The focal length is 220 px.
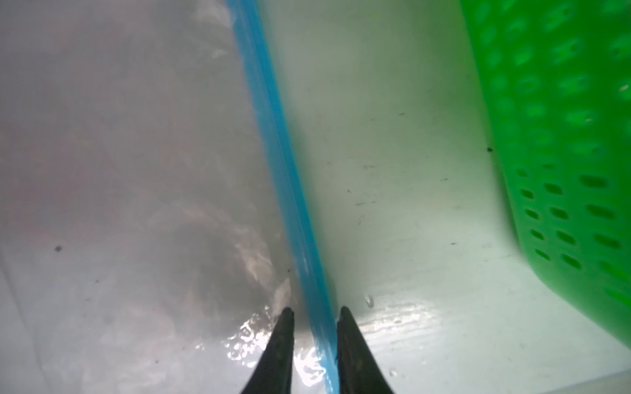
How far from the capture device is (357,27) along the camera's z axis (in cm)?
9.0

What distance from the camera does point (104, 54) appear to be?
0.296 feet

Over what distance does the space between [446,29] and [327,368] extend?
0.148m

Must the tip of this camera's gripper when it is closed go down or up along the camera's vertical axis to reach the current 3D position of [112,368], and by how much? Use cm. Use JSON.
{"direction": "down", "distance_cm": 2.5}

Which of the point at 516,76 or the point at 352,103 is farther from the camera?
the point at 352,103

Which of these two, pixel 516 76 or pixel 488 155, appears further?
pixel 488 155

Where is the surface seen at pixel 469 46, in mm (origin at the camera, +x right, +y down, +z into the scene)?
(64, -56, 91)

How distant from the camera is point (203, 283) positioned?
99mm

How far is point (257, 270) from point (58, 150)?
0.096 metres

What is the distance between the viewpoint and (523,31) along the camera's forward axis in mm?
62

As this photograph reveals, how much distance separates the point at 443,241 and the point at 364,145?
0.053 m

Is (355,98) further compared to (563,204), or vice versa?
(355,98)

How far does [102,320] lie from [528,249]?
0.183 m

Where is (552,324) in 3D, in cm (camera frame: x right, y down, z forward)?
(11.0, 5.7, 10.2)

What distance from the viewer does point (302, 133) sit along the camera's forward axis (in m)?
0.094

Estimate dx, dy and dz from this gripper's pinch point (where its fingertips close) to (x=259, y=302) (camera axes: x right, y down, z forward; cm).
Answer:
(-2.5, -0.4, 0.5)

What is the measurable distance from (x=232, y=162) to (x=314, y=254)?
5.2 cm

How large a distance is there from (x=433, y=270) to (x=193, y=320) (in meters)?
0.110

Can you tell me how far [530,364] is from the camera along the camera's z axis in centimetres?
10.3

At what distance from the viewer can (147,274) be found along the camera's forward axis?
0.098 meters

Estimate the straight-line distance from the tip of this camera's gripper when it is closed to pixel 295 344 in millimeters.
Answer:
19

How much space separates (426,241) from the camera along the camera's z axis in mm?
98

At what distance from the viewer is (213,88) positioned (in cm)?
9.2

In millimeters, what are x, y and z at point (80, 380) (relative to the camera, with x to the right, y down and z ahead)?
(-107, 81, 102)

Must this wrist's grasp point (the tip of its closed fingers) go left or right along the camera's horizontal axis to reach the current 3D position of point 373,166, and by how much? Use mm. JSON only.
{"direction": "right", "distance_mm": 25}
